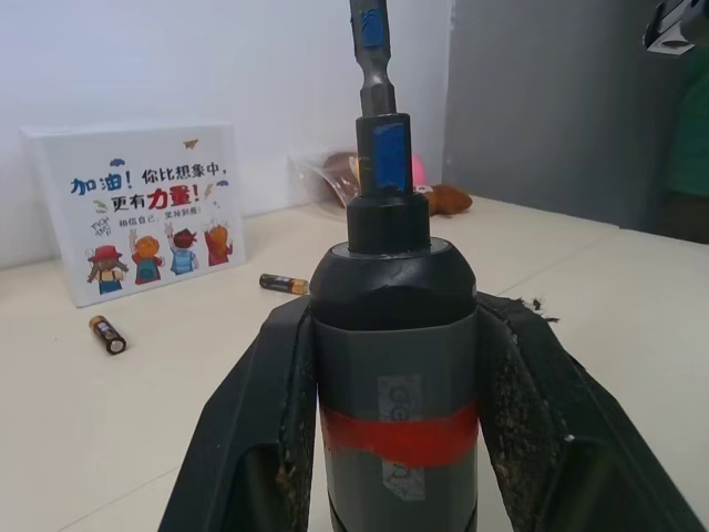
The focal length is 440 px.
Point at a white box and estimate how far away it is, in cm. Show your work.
Position in the image: (141, 196)
Edges: (51, 217), (237, 200)
Apparent size = √((237 - 51)² + (217 - 200)²) = 187 px
Physical size ≈ 16.6 cm
Depth = focal length · physical size / apparent size = 440 · 16.6 / 187 = 39.1 cm
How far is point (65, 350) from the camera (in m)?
0.336
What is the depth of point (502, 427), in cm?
7.4
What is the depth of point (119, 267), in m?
0.408
